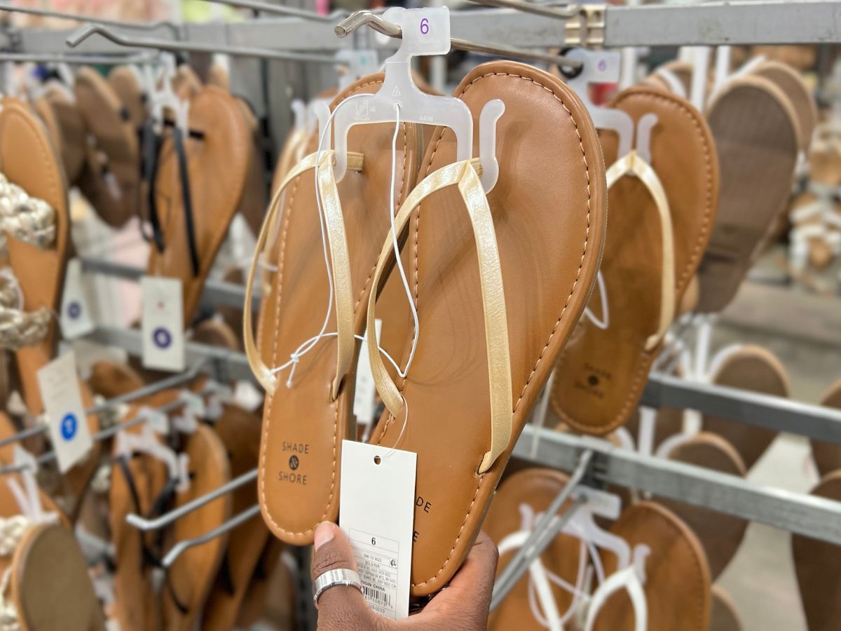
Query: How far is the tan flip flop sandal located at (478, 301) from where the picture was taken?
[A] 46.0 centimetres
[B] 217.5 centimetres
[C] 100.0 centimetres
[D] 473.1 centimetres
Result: [A] 46.0 centimetres
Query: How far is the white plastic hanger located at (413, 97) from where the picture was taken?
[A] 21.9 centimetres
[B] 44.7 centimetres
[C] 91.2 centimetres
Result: [B] 44.7 centimetres
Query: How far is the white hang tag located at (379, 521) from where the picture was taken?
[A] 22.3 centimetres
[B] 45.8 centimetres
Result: [B] 45.8 centimetres
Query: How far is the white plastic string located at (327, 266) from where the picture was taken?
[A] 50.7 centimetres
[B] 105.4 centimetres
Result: [A] 50.7 centimetres
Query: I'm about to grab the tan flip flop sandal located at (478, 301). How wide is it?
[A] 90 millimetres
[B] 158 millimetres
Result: [A] 90 millimetres
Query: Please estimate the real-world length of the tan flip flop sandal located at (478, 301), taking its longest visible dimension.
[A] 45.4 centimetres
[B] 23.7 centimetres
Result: [B] 23.7 centimetres
